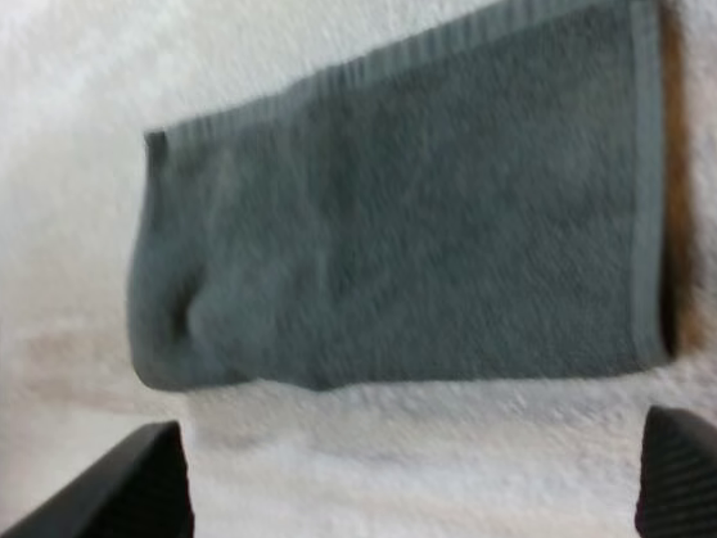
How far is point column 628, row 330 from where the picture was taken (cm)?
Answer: Approximately 24.9 cm.
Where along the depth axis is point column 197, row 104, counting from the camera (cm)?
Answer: Approximately 45.6 cm.
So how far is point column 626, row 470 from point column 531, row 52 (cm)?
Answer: Approximately 15.1 cm.
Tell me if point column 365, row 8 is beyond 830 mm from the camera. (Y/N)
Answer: N.
